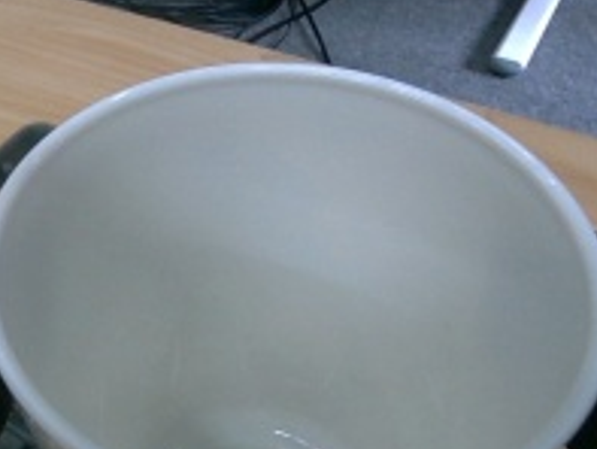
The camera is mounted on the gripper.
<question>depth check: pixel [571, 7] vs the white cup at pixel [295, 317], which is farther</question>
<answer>pixel [571, 7]</answer>
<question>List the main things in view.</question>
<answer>White container, wooden table, black cables, carpet, pale metal bar</answer>
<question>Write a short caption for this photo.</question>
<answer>Looking into an empty white container</answer>
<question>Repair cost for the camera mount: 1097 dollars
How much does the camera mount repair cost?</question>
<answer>1097 dollars</answer>
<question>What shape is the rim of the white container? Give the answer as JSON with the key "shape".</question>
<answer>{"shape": "round"}</answer>
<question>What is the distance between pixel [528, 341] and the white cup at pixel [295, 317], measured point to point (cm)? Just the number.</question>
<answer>4.8</answer>
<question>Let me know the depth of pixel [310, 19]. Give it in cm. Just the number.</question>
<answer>156.6</answer>
